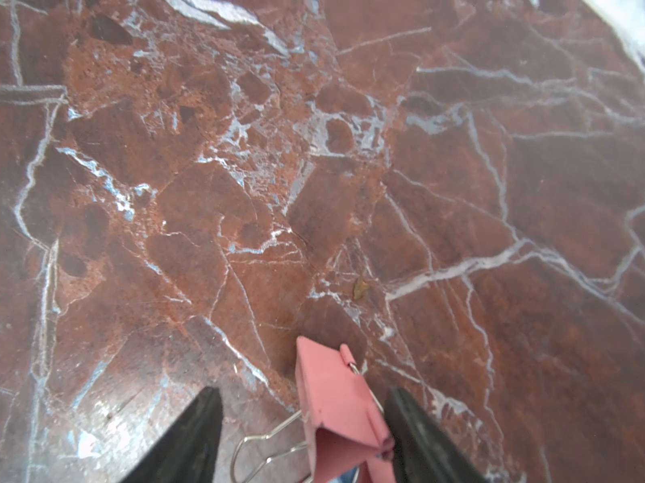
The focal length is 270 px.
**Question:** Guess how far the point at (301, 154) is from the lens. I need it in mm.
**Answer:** Estimated at 148 millimeters.

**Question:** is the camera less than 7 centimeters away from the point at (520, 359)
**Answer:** nope

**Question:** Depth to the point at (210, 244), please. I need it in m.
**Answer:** Approximately 0.135 meters.

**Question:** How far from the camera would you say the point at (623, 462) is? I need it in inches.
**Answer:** I'd say 5.6 inches.

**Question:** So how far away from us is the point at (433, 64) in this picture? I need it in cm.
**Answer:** The depth is 16.6 centimeters.

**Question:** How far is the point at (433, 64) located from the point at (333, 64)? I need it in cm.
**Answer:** Around 5.9 centimeters, point to point.

